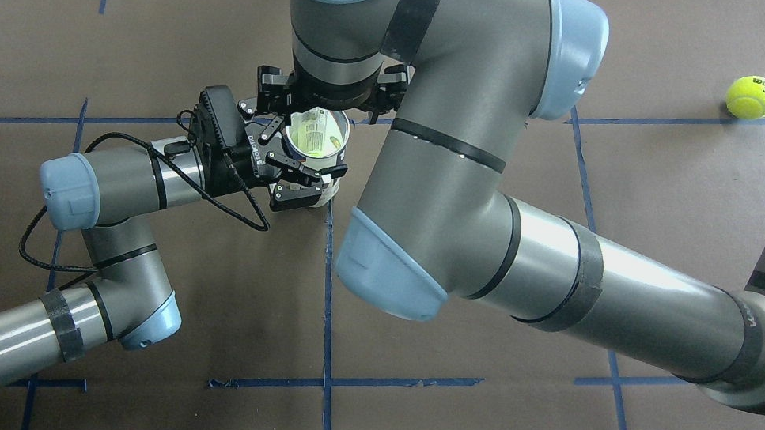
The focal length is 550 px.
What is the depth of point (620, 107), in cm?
90.4
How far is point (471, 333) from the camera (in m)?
0.784
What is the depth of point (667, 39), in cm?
95.9
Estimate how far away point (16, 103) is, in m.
0.902
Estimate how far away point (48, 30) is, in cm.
95.4
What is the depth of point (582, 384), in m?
0.760
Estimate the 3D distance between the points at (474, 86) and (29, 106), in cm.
83.2
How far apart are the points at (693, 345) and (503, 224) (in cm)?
18.2
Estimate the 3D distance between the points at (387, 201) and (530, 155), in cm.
62.6
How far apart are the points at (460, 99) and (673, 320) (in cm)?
22.4
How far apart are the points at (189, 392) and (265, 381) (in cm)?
10.3
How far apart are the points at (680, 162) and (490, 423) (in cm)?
50.9
